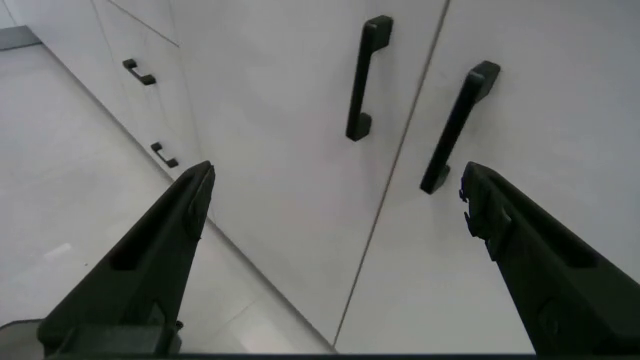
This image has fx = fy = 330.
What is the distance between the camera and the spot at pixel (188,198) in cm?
9.8 centimetres.

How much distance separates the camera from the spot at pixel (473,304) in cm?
The spot at pixel (473,304) sits about 27.9 centimetres away.

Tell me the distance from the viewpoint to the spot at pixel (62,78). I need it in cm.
The depth is 132.9 centimetres.

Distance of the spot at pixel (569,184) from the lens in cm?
It's about 18.3 centimetres away.

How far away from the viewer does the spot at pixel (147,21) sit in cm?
53.1 centimetres, roughly.

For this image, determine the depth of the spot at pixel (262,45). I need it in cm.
It's roughly 33.5 centimetres from the lens.

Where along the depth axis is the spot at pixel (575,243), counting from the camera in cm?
I'd say 7.8 centimetres.

